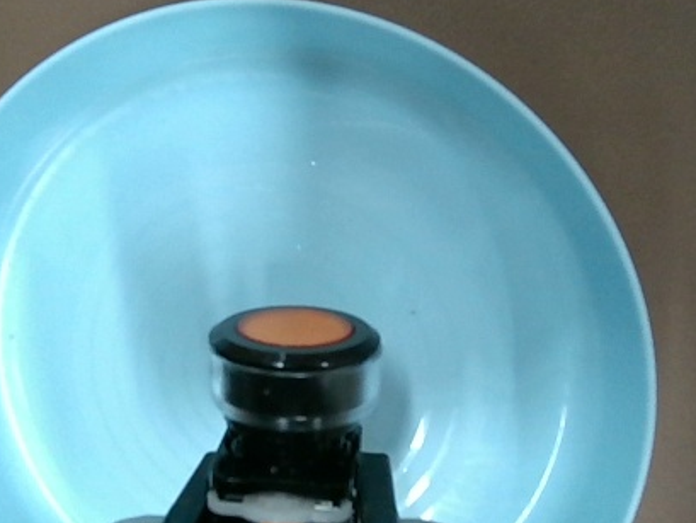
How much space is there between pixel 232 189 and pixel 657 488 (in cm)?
13.2

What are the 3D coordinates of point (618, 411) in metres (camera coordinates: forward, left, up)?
(0.154, -0.063, -0.035)

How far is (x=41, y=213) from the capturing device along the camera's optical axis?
0.172 metres

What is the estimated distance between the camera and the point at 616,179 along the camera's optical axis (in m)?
0.158

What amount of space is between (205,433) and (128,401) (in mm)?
23

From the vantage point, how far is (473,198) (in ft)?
0.515

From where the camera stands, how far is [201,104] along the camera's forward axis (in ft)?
0.526

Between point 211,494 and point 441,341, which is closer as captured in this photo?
point 211,494

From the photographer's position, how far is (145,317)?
0.577ft

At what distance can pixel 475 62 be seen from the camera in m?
0.158

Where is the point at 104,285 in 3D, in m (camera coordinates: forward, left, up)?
(0.175, 0.065, -0.006)

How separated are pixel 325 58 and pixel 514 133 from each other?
0.046 m

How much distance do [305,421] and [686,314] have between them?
0.326 ft

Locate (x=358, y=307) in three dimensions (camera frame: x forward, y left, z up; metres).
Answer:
(0.168, -0.003, -0.012)

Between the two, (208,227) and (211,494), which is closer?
(211,494)

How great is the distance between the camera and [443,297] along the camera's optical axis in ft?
0.538

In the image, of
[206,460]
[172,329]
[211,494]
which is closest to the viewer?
[211,494]

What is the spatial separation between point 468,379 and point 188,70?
0.102 metres

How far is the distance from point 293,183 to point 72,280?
6.7cm

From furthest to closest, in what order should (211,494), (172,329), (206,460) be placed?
(172,329)
(206,460)
(211,494)

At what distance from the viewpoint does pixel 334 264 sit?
0.167m

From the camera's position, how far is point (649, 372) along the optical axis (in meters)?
0.147
